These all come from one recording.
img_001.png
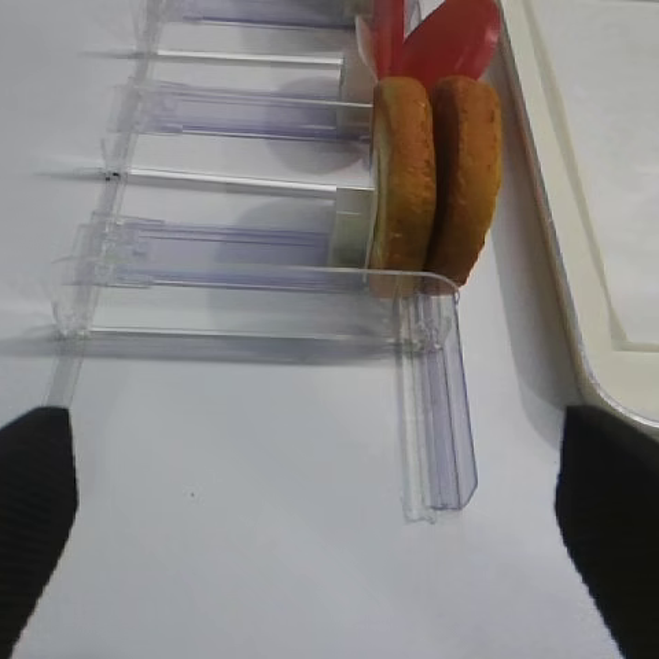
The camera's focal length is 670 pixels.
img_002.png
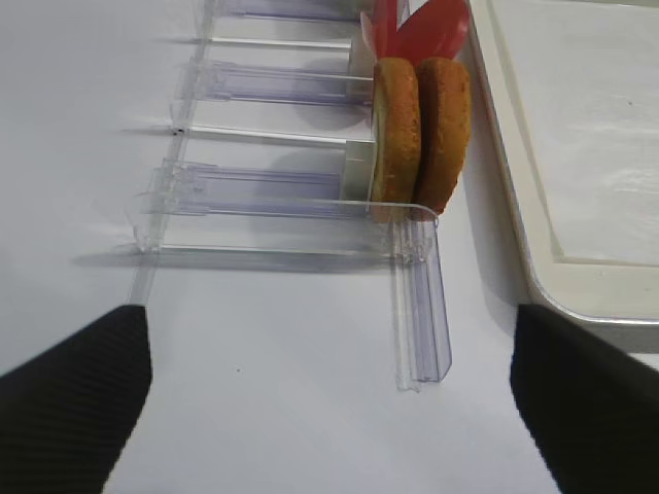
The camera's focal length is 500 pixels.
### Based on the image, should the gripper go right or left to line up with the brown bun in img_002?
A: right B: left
A

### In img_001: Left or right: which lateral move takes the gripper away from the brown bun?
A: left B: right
A

